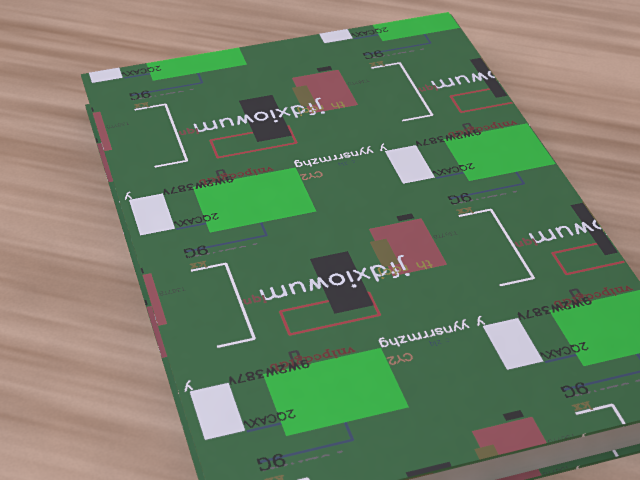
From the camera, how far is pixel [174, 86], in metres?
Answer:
Roughly 0.425 meters.
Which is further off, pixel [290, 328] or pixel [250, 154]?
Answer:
Pixel [250, 154].
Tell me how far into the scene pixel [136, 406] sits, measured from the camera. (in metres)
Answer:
Roughly 0.343 meters.
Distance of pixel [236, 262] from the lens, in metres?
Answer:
Roughly 0.364 meters.
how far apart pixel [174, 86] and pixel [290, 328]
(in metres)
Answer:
Roughly 0.112 meters.
